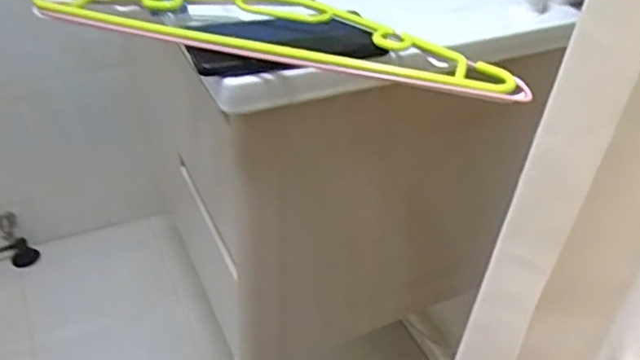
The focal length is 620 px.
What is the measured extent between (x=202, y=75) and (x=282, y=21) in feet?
0.302

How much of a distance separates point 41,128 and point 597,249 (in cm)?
127.1

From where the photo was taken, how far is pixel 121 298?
4.816 ft

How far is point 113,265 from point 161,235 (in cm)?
14.0

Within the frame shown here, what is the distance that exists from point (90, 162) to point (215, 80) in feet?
3.393

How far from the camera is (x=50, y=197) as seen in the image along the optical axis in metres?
1.420

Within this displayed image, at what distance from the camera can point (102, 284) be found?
1.474 metres

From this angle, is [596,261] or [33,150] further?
[33,150]

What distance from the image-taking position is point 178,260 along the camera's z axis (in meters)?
1.449

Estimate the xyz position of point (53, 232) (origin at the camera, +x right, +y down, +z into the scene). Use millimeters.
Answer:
(-619, 122, 1450)

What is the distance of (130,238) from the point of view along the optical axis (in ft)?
4.809

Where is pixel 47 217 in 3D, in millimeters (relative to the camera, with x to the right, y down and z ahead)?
(-625, 87, 1434)

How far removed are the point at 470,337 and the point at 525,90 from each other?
8.15 inches

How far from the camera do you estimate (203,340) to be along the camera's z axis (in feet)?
4.649

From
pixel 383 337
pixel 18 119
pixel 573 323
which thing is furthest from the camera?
pixel 18 119

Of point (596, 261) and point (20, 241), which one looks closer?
point (596, 261)

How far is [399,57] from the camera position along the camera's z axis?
0.513m

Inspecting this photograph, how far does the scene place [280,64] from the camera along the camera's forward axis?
47.1 cm

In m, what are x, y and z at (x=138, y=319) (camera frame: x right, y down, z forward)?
(-0.423, 0.325, 1.456)

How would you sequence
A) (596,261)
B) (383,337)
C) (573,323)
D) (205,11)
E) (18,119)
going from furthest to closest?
(18,119) → (383,337) → (205,11) → (573,323) → (596,261)

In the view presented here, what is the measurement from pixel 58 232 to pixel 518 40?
121.4 centimetres

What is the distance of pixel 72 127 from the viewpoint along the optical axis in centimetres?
135.9
